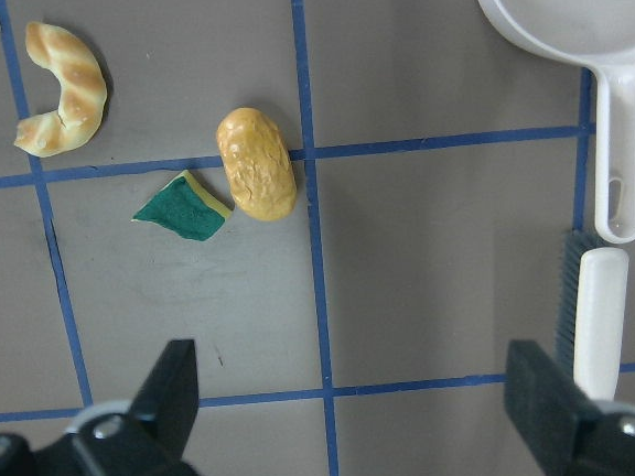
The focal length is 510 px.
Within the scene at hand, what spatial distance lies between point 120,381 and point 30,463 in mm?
413

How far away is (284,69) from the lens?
1.392 ft

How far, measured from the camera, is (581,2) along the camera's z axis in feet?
1.399

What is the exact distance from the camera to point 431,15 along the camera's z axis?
0.424m

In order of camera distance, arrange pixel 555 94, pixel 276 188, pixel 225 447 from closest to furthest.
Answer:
pixel 276 188 < pixel 555 94 < pixel 225 447

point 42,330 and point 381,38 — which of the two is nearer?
point 381,38

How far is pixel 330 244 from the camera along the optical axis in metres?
0.458

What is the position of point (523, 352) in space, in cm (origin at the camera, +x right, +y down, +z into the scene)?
(5.3, 3.0, 13.3)

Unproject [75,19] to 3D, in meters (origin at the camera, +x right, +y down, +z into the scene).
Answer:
(-0.196, -0.178, 0.409)

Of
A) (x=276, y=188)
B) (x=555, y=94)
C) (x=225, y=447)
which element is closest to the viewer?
(x=276, y=188)

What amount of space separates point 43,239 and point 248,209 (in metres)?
0.193

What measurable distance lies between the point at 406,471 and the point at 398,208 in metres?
0.259

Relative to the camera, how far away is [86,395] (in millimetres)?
477

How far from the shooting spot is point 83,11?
40.8 centimetres

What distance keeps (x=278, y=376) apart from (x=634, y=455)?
0.407 m

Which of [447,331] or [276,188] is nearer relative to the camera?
[276,188]

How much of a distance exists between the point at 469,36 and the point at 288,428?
38.9cm

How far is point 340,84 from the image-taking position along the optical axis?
0.430 meters

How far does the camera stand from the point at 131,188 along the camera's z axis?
443 millimetres

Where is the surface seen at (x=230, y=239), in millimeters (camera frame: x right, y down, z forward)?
(-77, 1, 455)

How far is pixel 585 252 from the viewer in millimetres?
422

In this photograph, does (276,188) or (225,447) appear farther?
(225,447)

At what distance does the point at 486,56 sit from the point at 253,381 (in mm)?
357
